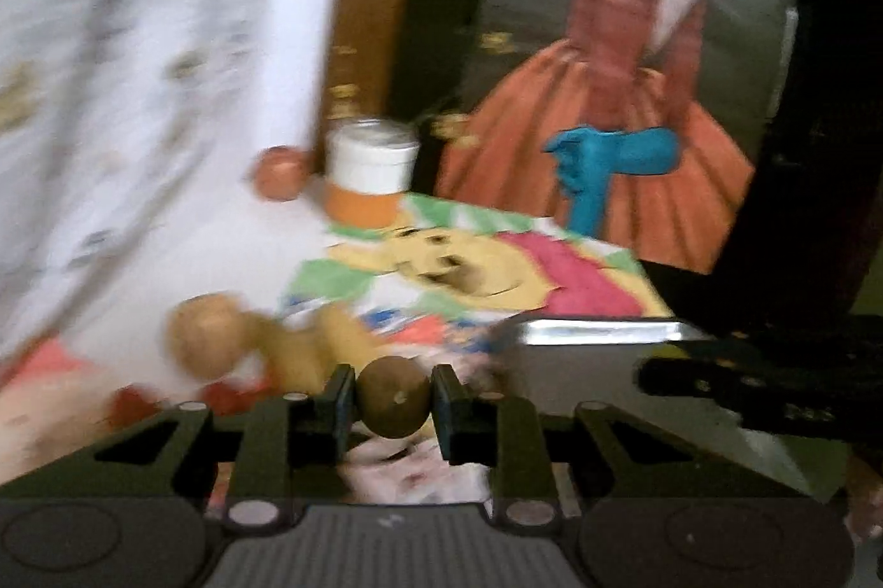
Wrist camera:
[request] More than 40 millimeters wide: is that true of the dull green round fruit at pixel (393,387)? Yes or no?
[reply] no
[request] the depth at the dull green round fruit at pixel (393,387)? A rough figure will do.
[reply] 13 centimeters
